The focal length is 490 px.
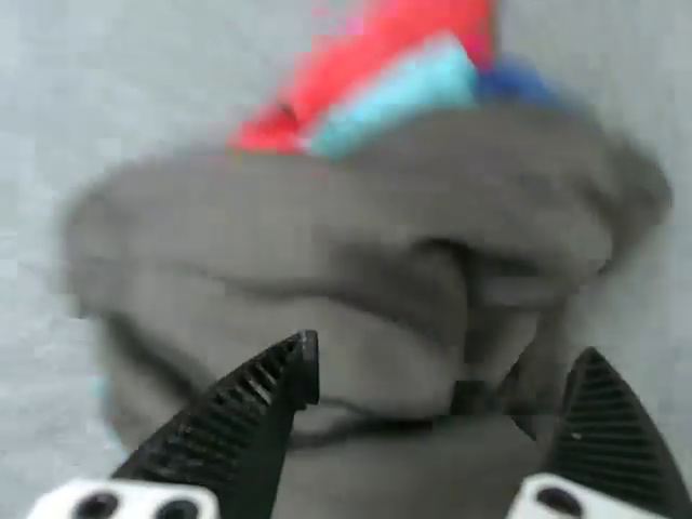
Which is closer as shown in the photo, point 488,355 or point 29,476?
point 488,355

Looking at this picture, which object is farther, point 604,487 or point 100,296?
point 100,296

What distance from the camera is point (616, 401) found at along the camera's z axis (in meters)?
0.095

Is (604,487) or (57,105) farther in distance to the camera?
(57,105)

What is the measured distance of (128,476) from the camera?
79 mm

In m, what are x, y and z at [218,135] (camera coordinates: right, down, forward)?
(-0.060, -0.061, 0.254)

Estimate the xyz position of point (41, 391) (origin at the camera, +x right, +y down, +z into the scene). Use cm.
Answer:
(-15.6, 7.3, 26.2)

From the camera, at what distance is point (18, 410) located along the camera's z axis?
263 millimetres

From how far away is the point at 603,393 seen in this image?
0.319 feet

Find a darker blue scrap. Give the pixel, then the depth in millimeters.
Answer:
(518, 82), 237 millimeters

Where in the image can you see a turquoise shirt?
[396,91]

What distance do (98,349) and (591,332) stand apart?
0.246m

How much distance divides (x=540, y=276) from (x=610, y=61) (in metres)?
0.120

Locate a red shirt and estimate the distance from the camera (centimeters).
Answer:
[380, 43], 24.0 centimeters

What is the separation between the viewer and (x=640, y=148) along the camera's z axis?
0.245 m

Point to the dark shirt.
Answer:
(357, 260)

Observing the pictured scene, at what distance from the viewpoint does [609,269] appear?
246 millimetres

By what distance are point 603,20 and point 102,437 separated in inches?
13.16

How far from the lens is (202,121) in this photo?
25.4 cm

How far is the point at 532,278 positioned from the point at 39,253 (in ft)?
0.808

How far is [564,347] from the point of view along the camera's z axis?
24.6cm
